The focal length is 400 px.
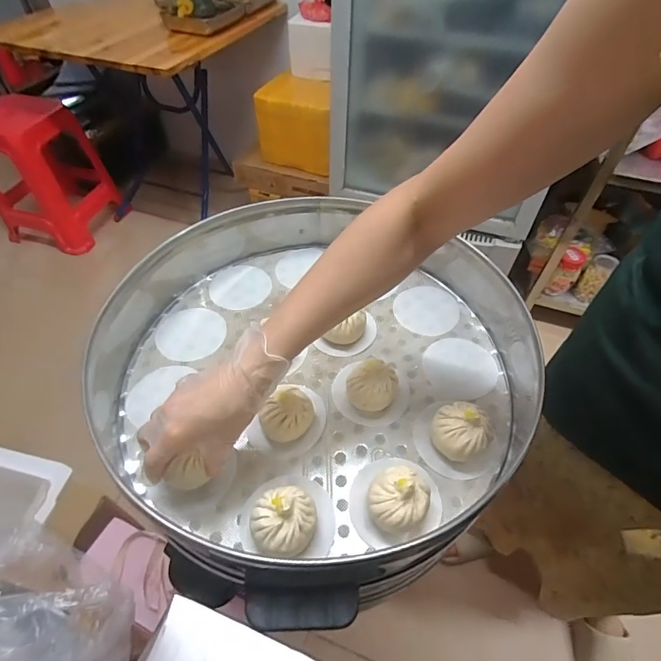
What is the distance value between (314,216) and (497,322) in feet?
1.074

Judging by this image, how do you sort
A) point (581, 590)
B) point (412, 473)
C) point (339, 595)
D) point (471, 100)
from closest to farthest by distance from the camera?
point (339, 595) < point (412, 473) < point (581, 590) < point (471, 100)

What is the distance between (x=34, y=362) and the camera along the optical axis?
162.4 cm

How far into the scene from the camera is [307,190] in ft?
5.005

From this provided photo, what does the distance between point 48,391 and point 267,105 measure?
139.5cm

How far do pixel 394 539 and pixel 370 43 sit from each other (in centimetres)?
115.0

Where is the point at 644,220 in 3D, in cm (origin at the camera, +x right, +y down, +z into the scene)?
(103.7, -36.3, 133.3)

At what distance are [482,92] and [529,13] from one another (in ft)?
0.578

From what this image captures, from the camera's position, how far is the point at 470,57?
99.3 centimetres

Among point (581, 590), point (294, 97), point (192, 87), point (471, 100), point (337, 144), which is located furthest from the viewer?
point (192, 87)

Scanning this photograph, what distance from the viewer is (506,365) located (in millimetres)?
545

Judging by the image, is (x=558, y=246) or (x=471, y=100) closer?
(x=471, y=100)

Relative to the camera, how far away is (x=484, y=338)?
56.7 centimetres

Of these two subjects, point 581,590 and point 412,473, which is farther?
point 581,590

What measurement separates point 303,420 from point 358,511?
11.1cm

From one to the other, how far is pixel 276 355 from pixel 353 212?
1.197ft

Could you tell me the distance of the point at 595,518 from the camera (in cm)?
63.4

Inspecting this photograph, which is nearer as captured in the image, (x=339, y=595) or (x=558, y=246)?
(x=339, y=595)

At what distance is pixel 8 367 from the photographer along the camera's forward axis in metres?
1.571

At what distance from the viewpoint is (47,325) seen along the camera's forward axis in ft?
5.490

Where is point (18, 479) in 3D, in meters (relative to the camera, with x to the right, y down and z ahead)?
(-0.671, 0.320, 0.869)

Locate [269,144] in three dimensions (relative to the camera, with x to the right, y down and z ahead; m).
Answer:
(-0.225, -0.690, 1.495)

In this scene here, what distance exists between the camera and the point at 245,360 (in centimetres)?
36.2
